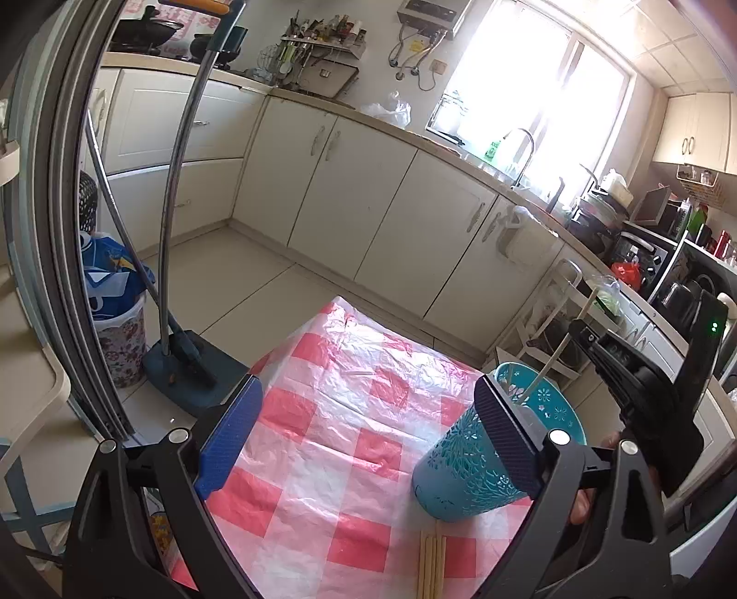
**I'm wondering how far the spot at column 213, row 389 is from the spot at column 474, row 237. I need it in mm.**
1070 millimetres.

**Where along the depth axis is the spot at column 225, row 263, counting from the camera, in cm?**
113.9 centimetres.

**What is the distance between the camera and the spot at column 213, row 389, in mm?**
610 millimetres.

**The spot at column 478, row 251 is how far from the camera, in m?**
1.113 metres.

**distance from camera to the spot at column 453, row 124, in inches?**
54.8 inches.

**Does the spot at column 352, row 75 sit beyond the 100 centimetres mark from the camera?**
Yes.

